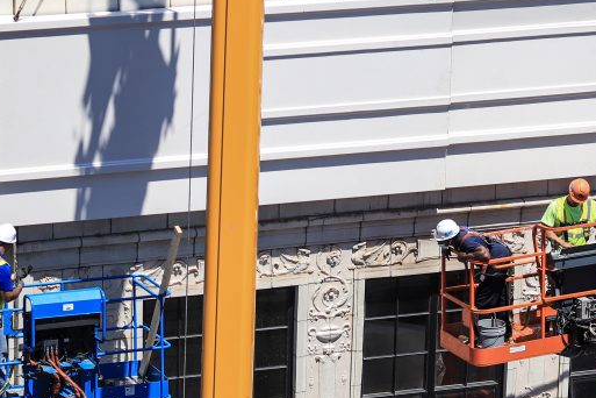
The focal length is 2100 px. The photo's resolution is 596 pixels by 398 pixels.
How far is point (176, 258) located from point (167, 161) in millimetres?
1148

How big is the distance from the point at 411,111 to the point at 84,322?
16.9 feet

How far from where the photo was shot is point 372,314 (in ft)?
86.9

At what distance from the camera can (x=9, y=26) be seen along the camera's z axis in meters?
23.4

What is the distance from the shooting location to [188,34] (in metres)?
24.4

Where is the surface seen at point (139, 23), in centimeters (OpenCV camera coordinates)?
(-181, -200, 2400)

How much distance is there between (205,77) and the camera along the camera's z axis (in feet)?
80.4

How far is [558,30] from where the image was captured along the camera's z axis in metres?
26.0

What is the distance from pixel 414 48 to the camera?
25328 millimetres

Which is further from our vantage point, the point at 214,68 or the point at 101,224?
the point at 101,224

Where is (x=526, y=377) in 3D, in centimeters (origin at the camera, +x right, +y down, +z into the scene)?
(296, 231, 2719)

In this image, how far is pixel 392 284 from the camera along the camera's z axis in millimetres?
26467

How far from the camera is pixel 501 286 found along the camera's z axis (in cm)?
2472

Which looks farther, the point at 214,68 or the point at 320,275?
the point at 320,275

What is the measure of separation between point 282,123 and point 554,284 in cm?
374

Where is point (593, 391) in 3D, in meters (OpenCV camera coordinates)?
(3.92, 2.56, 27.95)

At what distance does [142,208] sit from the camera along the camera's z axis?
2467 centimetres

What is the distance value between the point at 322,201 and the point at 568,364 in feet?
13.9

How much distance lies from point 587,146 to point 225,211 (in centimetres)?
706

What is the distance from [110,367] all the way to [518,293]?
18.7ft

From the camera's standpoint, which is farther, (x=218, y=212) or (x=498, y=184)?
(x=498, y=184)
